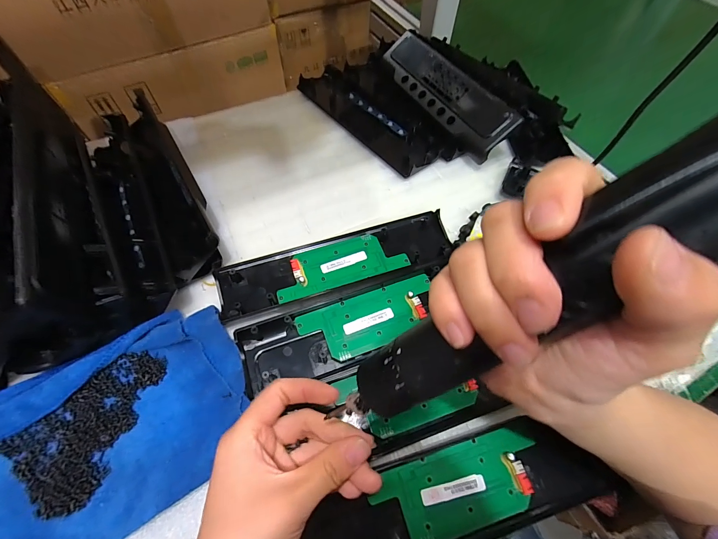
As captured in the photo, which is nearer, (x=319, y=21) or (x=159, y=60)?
(x=159, y=60)

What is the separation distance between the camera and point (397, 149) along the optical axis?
44.2 centimetres

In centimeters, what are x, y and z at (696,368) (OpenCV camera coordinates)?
(31.4, 9.2, 30.3)

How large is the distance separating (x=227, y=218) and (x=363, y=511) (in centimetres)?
31.8

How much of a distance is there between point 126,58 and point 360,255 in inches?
32.61

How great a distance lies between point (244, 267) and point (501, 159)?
0.352m

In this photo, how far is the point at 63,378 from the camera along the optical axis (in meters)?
0.277

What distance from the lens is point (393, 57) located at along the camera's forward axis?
1.596 ft

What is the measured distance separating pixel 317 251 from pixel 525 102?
0.330 m

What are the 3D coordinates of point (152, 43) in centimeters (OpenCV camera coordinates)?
(-48.1, -52.6, 75.8)

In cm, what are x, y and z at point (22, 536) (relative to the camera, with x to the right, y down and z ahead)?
(-23.1, 18.4, 22.4)

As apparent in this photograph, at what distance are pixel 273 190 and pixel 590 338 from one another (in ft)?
1.204

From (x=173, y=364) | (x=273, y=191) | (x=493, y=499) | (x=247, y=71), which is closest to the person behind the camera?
(x=493, y=499)

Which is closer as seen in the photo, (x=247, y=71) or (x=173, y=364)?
(x=173, y=364)

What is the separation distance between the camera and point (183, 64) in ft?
2.679

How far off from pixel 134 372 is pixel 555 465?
361 millimetres

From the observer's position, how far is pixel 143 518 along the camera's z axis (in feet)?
0.775

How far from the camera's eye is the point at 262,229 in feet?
1.231

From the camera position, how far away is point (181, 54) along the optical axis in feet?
2.628

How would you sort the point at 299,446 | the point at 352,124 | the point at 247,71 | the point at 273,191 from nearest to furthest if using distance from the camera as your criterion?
the point at 299,446 < the point at 273,191 < the point at 352,124 < the point at 247,71

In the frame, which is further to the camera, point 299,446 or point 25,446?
point 25,446

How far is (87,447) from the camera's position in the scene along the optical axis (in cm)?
25.8

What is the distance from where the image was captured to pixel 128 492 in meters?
0.243
